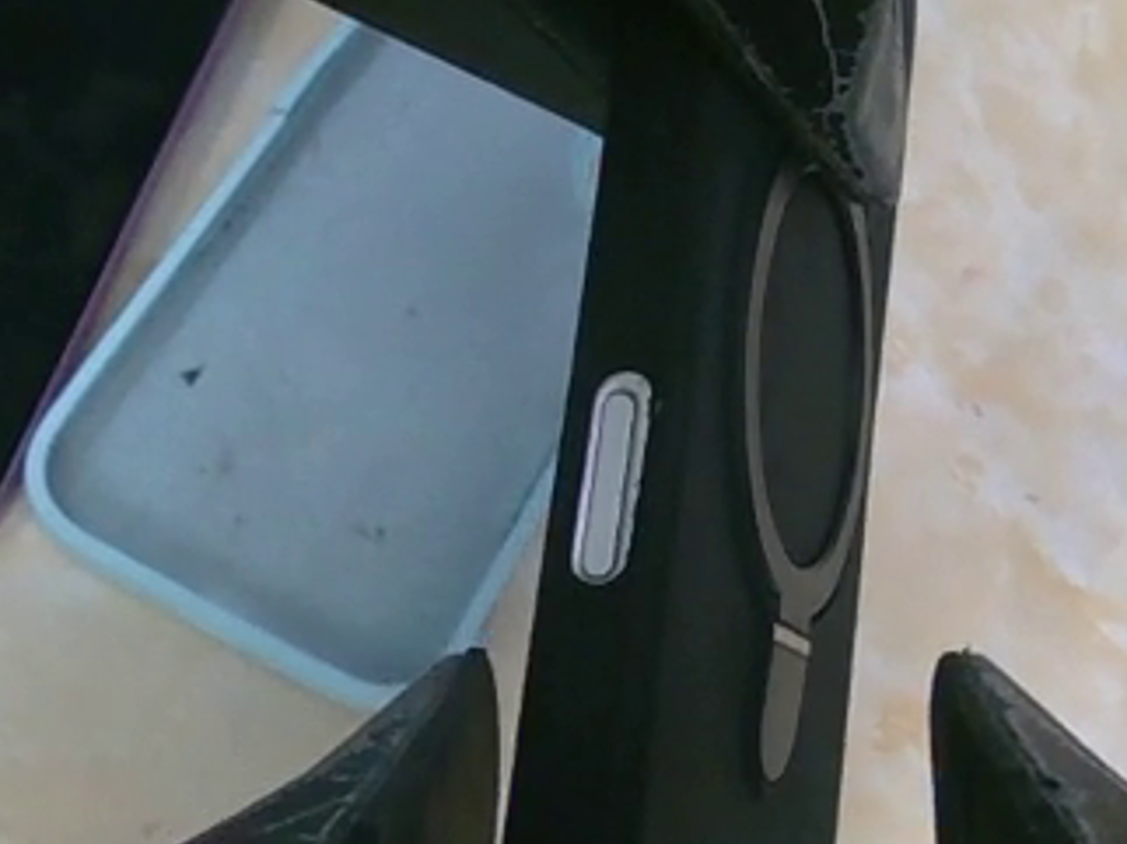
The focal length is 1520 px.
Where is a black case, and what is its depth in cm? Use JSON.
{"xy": [673, 677], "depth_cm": 13.1}
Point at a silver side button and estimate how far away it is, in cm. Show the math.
Pixel: (621, 481)
Opposite edges: (593, 584), (627, 373)
Apparent size = sqrt((627 - 593)**2 + (584 - 373)**2) = 214 px
True size ~ 1.9 cm
Depth = focal length * true size / apparent size = 1520 * 1.9 / 214 = 13.5 cm
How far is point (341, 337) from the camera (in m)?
0.27
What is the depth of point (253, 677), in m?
0.25
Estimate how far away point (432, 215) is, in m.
0.28
